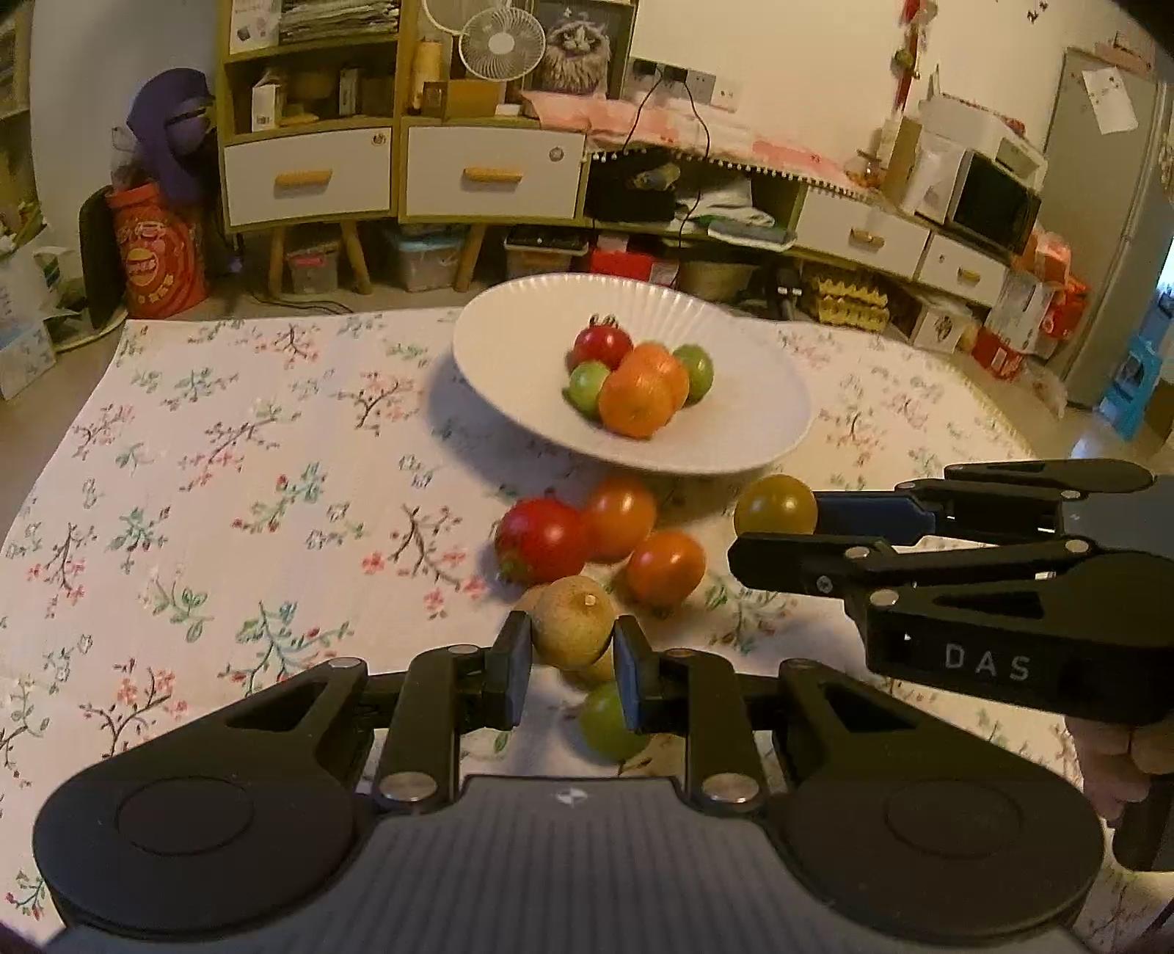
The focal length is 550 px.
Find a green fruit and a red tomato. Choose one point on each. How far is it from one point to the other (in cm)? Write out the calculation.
Green fruit: pixel (604, 727), depth ~ 17.2 cm
Red tomato: pixel (602, 346), depth ~ 31.2 cm
Difference across the image ~ 16.7 cm
Depth difference = 31.2 - 17.2 = 14.0 cm
Distance = sqrt(difference across the image**2 + depth difference**2) = sqrt(16.7**2 + 14.0**2) = 21.8 cm
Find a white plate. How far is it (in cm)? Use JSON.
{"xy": [514, 346], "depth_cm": 31.4}
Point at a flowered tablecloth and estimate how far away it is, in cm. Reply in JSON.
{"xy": [221, 478], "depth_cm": 23.9}
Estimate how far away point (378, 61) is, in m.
0.808
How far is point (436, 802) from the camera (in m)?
0.058
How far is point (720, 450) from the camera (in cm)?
27.0
